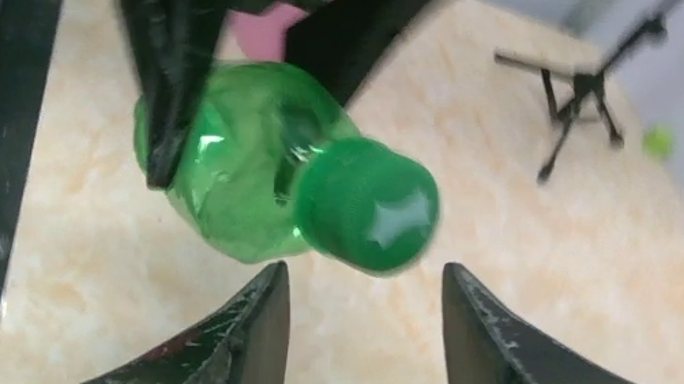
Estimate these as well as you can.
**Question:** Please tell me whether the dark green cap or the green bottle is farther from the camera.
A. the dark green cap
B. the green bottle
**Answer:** B.

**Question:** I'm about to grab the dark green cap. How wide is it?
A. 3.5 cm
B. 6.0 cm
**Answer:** A.

